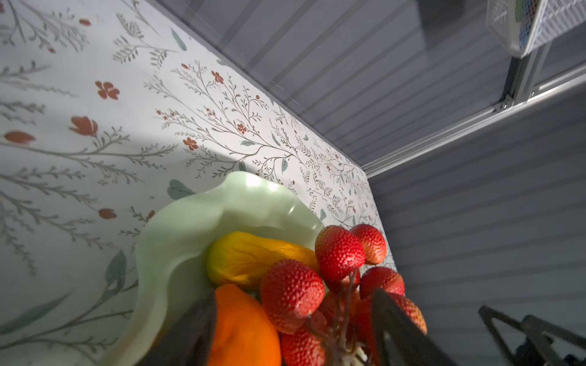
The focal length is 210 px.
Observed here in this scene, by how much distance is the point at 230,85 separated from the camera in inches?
12.21

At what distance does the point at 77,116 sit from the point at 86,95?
0.068ft

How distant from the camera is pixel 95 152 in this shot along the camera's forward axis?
0.151m

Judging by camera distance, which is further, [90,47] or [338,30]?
[338,30]

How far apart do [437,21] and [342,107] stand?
0.221 meters

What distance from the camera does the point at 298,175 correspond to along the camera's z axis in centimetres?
37.3

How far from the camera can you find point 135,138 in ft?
0.580

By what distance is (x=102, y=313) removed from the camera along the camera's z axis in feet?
0.412

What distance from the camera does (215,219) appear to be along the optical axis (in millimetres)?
161

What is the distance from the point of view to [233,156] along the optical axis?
26.2 centimetres

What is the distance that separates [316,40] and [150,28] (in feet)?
0.822

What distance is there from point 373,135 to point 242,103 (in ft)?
1.524

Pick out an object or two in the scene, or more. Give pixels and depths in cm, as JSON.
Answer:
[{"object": "mint-green scalloped bowl", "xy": [178, 228], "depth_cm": 12.7}]

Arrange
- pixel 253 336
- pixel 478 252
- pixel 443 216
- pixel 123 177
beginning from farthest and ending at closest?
1. pixel 443 216
2. pixel 478 252
3. pixel 123 177
4. pixel 253 336

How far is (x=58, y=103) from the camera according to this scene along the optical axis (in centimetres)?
14.5

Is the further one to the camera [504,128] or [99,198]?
[504,128]

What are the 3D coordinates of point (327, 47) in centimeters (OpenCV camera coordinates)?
(6.1, -23.3, 37.7)

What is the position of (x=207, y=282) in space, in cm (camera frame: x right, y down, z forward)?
(-7.2, 7.8, 17.3)
